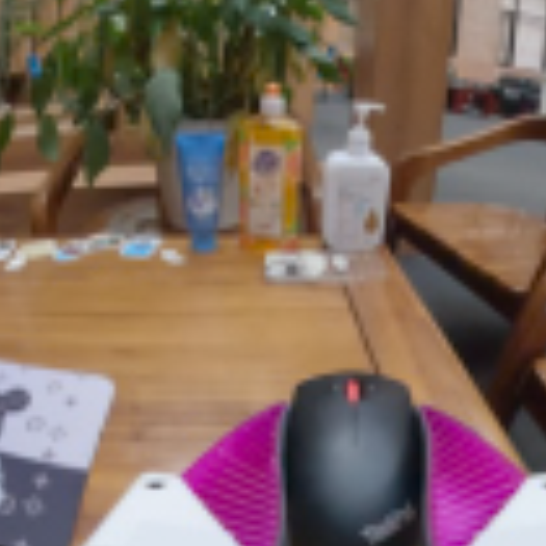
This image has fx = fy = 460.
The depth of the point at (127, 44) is 88.9 centimetres.
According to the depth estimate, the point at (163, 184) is 103.6 centimetres from the camera.
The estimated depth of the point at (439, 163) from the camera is 128.7 centimetres.
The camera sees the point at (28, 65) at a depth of 511.7 centimetres.
